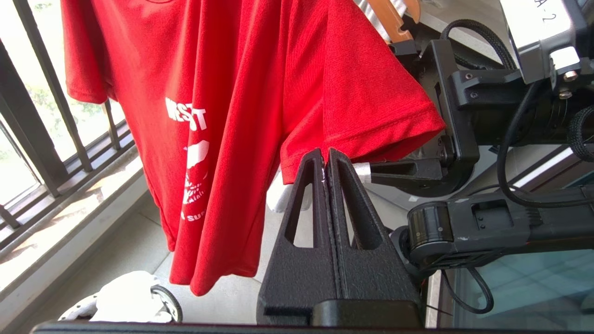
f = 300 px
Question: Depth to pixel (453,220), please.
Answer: 0.392 m

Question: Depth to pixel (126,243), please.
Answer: 1.194 m

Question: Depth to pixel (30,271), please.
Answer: 0.831 m

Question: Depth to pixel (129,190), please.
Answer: 1.122 m

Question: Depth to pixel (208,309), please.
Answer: 1.169 m

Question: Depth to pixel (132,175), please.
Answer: 1.119 m

